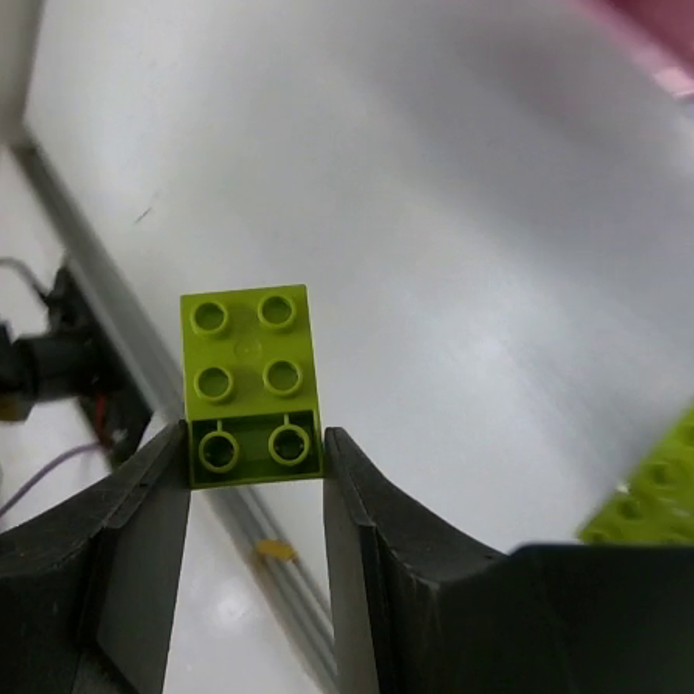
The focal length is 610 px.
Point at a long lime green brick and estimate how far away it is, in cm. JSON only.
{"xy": [252, 402], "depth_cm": 14.1}
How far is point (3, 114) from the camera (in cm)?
64.8
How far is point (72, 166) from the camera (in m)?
0.58
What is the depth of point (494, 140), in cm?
25.4
